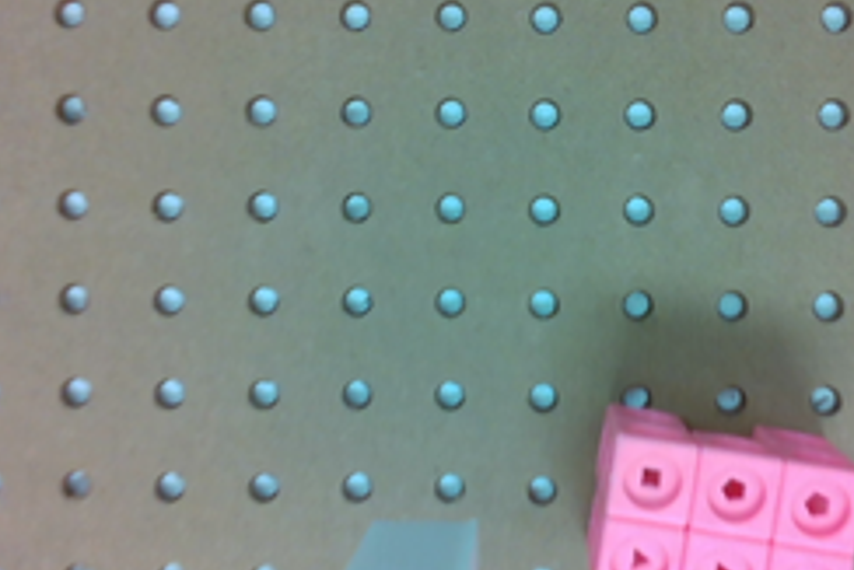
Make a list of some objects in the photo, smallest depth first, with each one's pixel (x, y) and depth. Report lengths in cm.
pink plastic block: [736, 491], 24.6 cm
pink plastic block: [649, 473], 24.9 cm
pink plastic block: [617, 417], 26.2 cm

